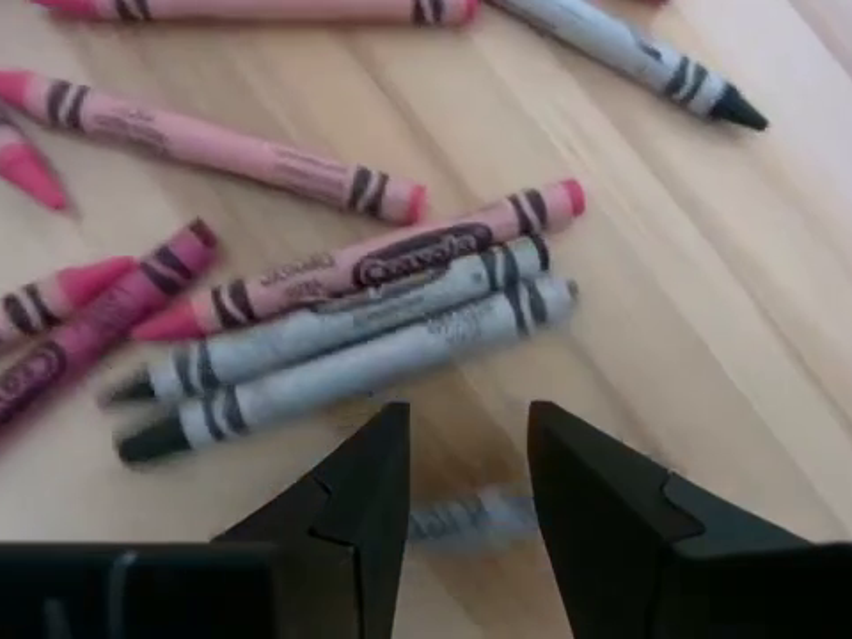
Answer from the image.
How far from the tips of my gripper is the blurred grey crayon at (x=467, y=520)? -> 1.8 cm
